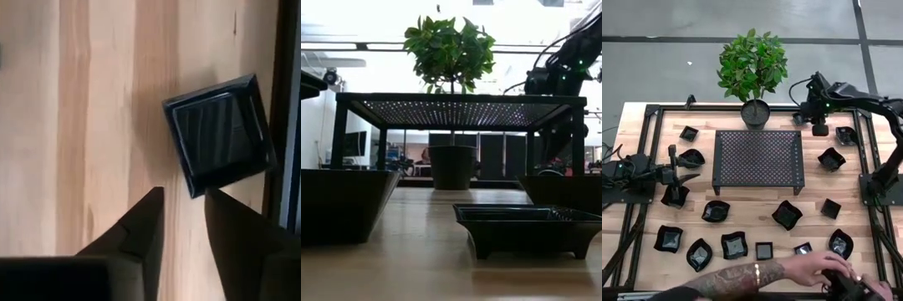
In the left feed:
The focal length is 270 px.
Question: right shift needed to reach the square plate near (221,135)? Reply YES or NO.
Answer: YES

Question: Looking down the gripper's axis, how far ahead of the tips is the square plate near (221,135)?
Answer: The along-axis distance from the fingertips to the square plate near (221,135) works out to 7.4 centimetres.

